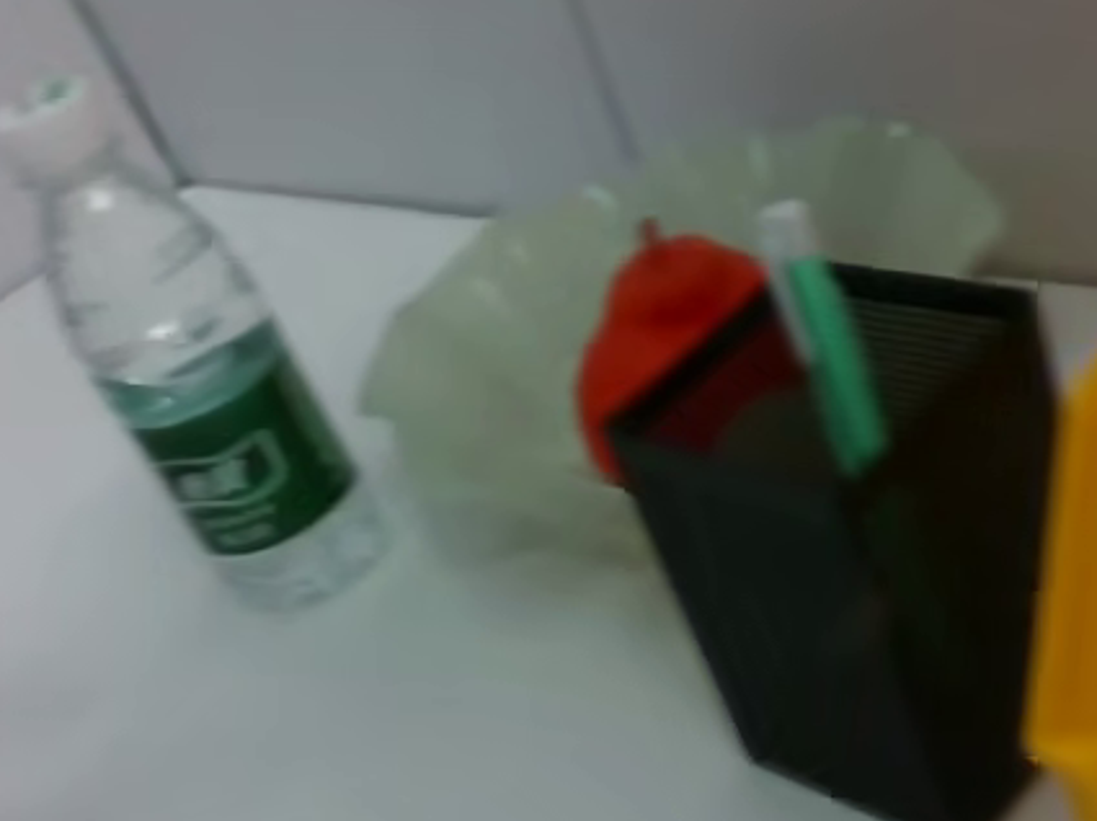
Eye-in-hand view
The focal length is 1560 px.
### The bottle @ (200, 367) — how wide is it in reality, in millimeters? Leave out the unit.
58

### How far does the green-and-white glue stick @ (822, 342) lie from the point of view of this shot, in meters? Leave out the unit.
0.365

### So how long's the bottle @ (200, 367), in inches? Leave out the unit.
7.2

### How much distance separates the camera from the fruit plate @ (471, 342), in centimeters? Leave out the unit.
57.1

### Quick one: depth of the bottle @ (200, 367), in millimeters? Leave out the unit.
488

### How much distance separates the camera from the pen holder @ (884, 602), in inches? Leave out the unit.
12.6

